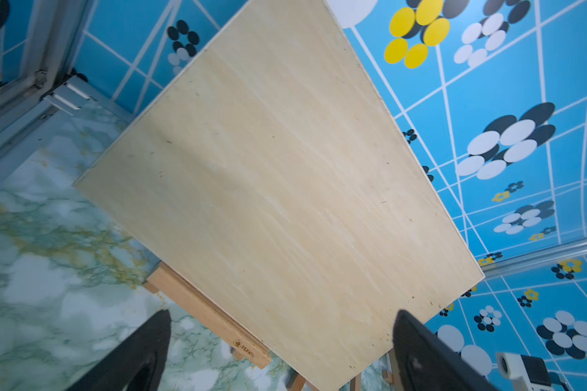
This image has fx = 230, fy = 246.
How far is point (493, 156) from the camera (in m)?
0.478
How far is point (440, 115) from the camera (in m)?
0.416
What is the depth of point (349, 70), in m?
0.226
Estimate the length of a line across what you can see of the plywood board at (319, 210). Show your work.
Actual size ≈ 44.1 cm
Edge pixels: (180, 75), (430, 318)
Size in pixels = √((430 − 180)² + (318 − 75)²) = 349 px
